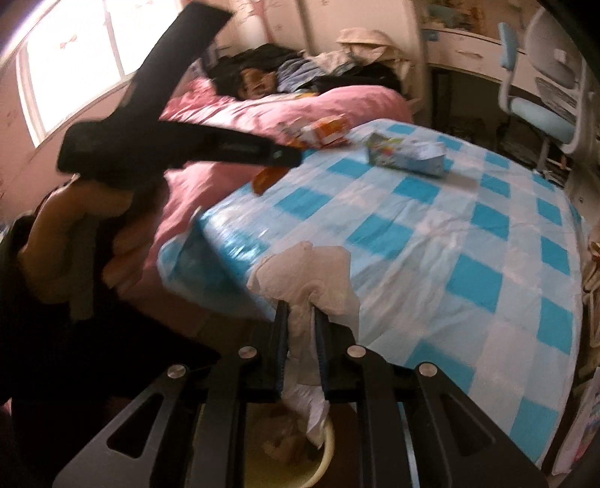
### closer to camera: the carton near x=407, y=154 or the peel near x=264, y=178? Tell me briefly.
the peel

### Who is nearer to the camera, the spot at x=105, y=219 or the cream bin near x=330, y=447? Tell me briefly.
Going with the spot at x=105, y=219.

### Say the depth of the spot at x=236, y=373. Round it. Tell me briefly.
Depth: 7 cm.

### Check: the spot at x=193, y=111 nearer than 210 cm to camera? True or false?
true

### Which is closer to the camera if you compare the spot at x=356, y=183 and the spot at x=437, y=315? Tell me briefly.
The spot at x=437, y=315, I think.

